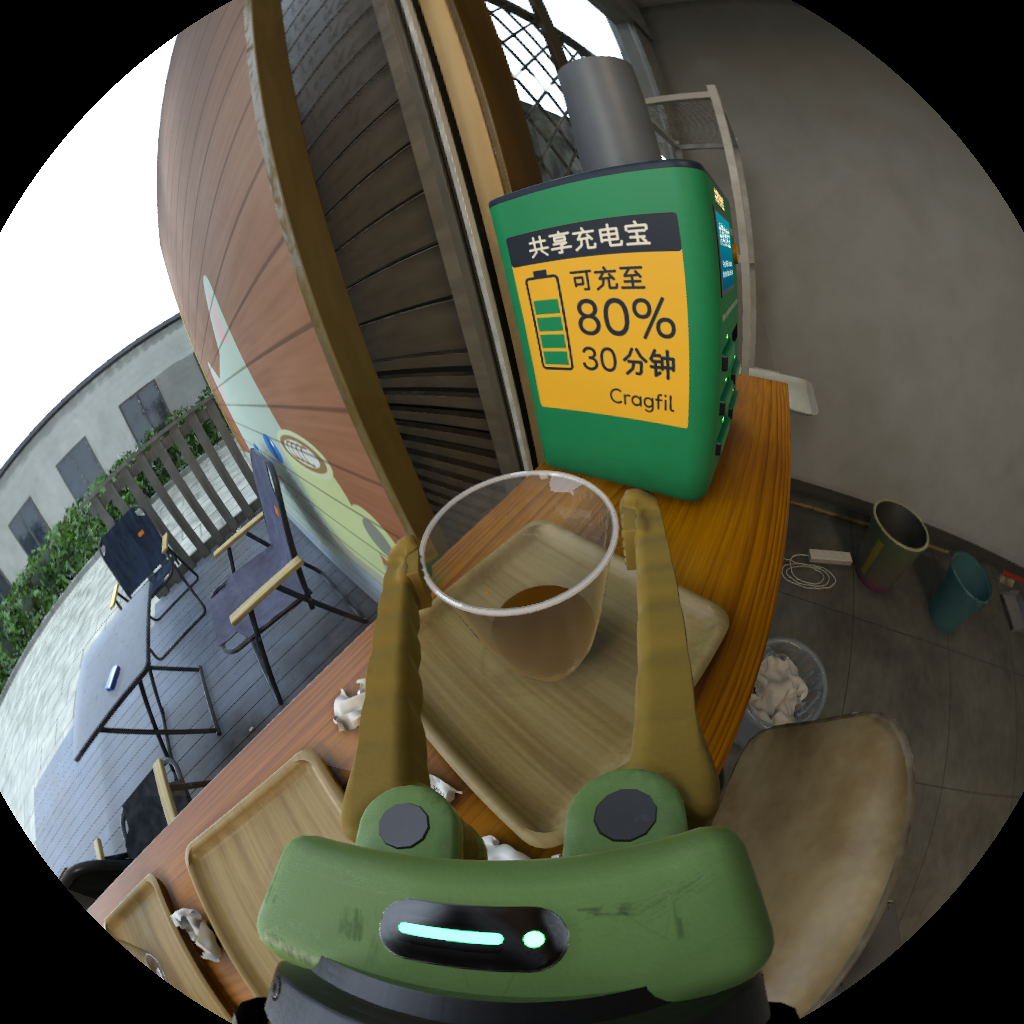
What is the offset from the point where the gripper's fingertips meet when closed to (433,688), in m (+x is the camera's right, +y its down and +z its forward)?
(-0.061, 0.114, 0.051)

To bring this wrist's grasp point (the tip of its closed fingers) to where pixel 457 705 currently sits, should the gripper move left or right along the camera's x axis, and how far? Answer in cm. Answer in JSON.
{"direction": "left", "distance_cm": 4.2}

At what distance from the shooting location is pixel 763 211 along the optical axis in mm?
779

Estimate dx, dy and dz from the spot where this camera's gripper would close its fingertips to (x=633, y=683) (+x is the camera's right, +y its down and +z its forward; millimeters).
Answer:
(73, 99, 25)

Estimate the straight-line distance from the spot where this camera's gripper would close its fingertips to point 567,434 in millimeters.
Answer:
223

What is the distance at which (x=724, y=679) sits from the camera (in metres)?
0.186

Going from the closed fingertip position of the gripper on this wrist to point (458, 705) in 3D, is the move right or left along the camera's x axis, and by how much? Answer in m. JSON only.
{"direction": "left", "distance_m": 0.041}

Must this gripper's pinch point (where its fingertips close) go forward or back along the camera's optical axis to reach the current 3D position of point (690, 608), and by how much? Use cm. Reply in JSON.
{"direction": "forward", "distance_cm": 5.2}

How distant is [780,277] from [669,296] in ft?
4.853

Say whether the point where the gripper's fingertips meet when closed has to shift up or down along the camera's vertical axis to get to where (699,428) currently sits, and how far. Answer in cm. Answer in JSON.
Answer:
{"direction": "up", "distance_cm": 8.3}

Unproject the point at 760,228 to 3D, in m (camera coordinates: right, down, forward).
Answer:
(1.018, -1.161, 0.841)

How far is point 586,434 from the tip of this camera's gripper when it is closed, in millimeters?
212

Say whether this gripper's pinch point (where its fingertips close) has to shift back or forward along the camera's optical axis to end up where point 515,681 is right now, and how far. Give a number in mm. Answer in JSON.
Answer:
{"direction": "forward", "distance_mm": 45}

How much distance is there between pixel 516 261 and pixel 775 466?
1.183ft

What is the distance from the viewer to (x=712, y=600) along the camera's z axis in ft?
0.771

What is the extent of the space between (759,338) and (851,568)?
110.7 cm

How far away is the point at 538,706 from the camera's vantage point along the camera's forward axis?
201 millimetres

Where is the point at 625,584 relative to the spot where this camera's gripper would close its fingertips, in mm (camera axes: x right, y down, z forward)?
(83, 45, 88)

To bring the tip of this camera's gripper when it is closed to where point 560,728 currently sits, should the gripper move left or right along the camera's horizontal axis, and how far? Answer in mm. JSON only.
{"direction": "right", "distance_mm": 24}

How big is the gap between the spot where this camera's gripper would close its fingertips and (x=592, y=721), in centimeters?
12.5
